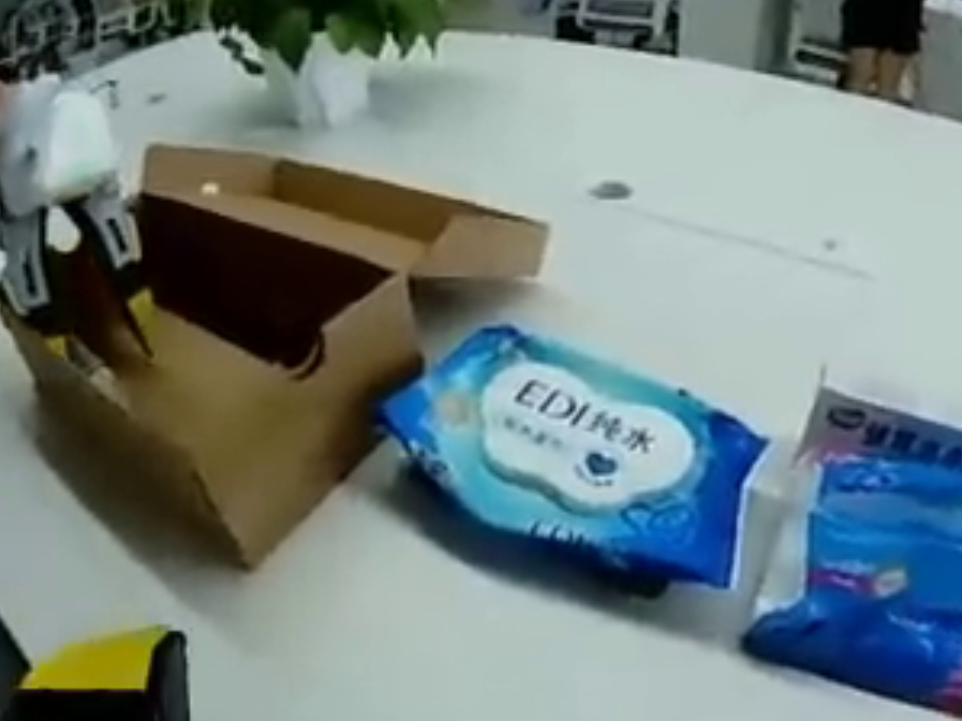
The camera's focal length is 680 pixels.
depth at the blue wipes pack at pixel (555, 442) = 13 inches
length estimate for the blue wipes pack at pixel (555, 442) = 7 inches
